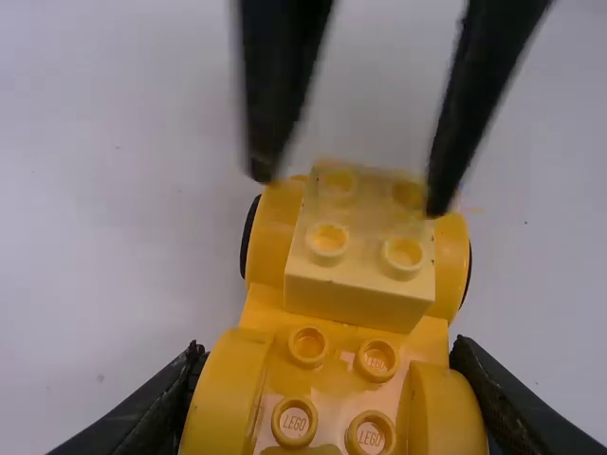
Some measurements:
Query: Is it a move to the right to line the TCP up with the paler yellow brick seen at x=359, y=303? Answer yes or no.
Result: yes
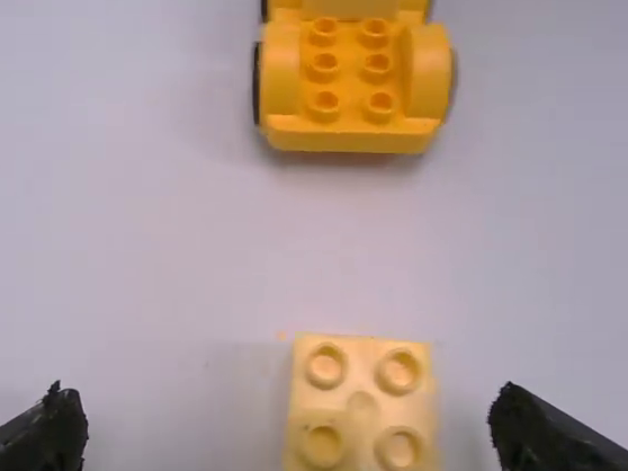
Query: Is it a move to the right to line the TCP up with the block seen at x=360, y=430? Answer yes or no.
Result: yes
